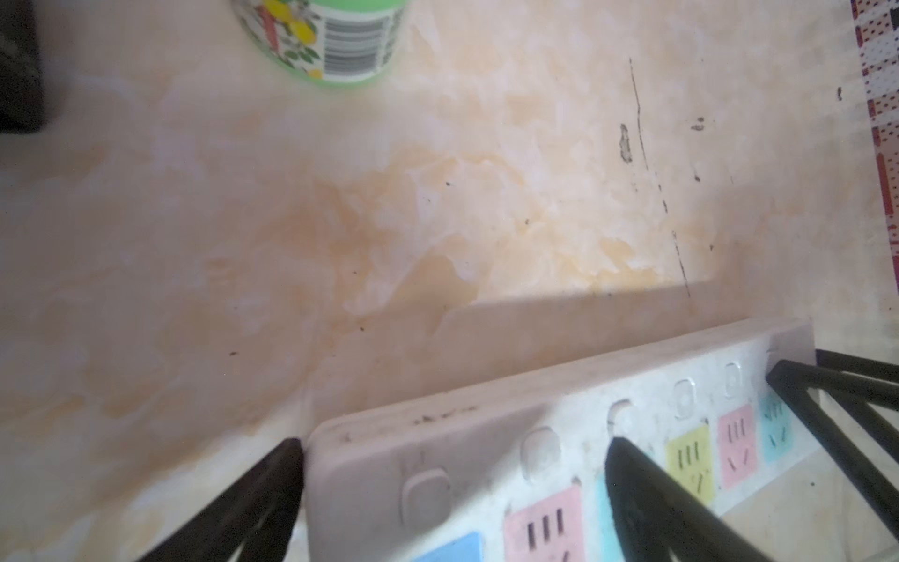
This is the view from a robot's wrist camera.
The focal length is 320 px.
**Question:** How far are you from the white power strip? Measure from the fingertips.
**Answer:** 0.007 m away.

